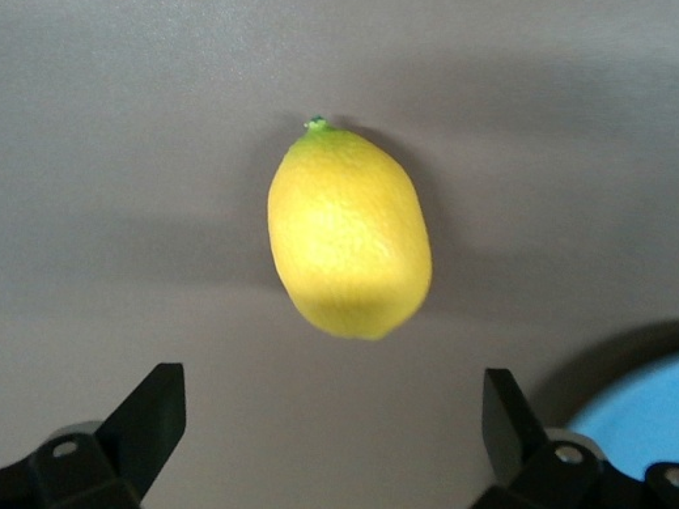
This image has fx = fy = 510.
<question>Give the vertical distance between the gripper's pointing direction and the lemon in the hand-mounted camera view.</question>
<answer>up 48 millimetres</answer>
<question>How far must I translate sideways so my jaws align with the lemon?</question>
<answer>right 5 millimetres</answer>
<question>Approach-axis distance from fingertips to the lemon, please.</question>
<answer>22 millimetres</answer>
